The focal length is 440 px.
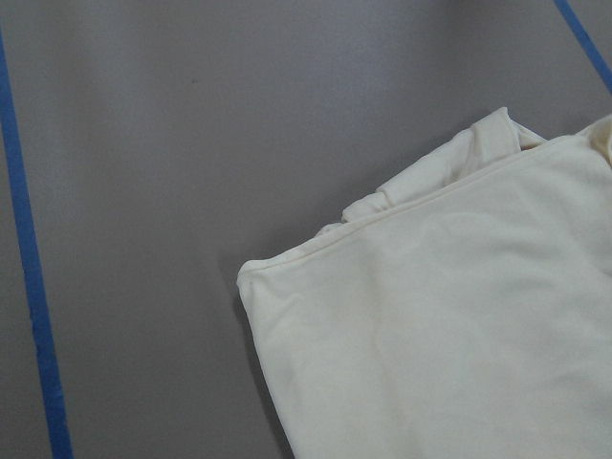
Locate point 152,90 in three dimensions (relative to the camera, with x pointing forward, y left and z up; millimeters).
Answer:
(294, 102, 94)

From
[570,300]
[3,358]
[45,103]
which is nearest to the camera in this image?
[3,358]

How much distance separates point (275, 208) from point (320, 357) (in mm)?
92

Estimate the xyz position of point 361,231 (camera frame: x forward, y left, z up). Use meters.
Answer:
(0.251, -0.031, 0.000)

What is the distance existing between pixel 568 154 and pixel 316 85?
0.172 meters

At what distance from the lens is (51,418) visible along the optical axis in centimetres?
23.4

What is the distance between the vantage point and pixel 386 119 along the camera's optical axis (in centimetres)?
29.6

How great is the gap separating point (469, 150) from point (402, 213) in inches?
2.89

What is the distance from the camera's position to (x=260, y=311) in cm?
24.4

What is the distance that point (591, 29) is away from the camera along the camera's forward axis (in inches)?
12.79

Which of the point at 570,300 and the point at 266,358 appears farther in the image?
the point at 570,300

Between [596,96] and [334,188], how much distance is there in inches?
7.82

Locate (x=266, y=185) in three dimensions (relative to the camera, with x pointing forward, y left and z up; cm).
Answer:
(27.8, 2.5, 2.9)

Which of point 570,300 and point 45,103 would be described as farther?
point 45,103

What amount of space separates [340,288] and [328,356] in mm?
38

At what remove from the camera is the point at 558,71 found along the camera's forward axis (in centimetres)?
31.3

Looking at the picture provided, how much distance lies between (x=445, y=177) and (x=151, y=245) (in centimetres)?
18.5

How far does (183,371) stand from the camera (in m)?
0.244

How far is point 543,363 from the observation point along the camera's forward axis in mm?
252

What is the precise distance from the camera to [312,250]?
246 mm

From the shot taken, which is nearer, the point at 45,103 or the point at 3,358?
the point at 3,358

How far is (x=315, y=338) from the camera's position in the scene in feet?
0.811

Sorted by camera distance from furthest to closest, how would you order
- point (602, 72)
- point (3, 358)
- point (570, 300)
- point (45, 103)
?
point (602, 72)
point (45, 103)
point (570, 300)
point (3, 358)
